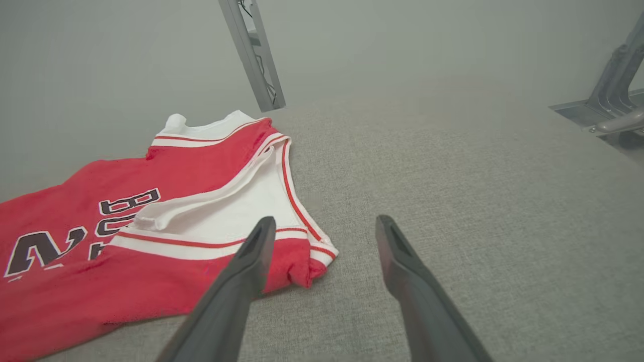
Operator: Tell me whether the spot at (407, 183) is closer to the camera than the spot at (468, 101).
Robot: Yes.
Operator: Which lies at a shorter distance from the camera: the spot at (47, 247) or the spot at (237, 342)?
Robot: spot at (237, 342)
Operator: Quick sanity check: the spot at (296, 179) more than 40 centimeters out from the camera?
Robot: No.
